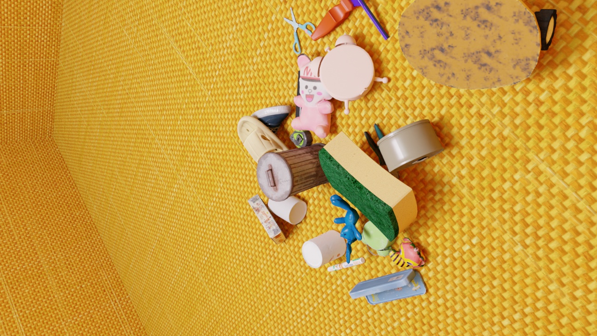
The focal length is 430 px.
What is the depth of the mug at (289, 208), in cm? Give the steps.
Opposite edges: (268, 199), (303, 218)
Physical span parallel to the image plane ≈ 12.5 cm
Span in pixels = √((303 - 268)² + (218 - 199)²) = 40 px
Depth = focal length · physical span / span in pixels = 430 · 12.5 / 40 = 134.4 cm
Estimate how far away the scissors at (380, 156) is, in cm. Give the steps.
Opposite edges: (375, 123), (398, 178)
Physical span parallel to the image plane ≈ 14.7 cm
Span in pixels = √((398 - 375)² + (178 - 123)²) = 60 px
Depth = focal length · physical span / span in pixels = 430 · 14.7 / 60 = 105.3 cm
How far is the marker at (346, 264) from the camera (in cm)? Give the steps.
Opposite edges: (327, 270), (364, 259)
Physical span parallel to the image plane ≈ 11.3 cm
Span in pixels = √((364 - 327)² + (270 - 259)²) = 39 px
Depth = focal length · physical span / span in pixels = 430 · 11.3 / 39 = 124.6 cm
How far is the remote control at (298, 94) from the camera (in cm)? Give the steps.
Opposite edges: (298, 72), (298, 116)
Physical span parallel to the image plane ≈ 13.0 cm
Span in pixels = 116 - 72 = 44 px
Depth = focal length · physical span / span in pixels = 430 · 13.0 / 44 = 127.0 cm
